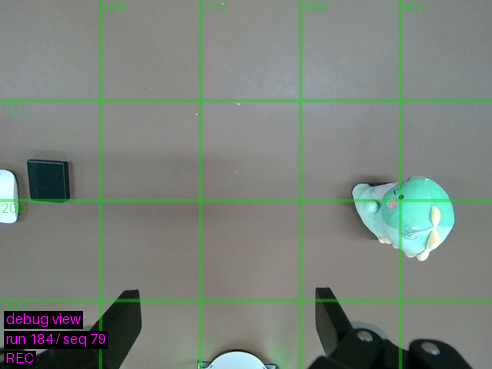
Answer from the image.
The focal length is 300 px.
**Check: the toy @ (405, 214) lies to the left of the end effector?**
no

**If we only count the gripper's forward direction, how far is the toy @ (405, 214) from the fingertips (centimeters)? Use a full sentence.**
Measured along the approach axis, the fingertips are short of the toy @ (405, 214) by 28.8 centimetres.

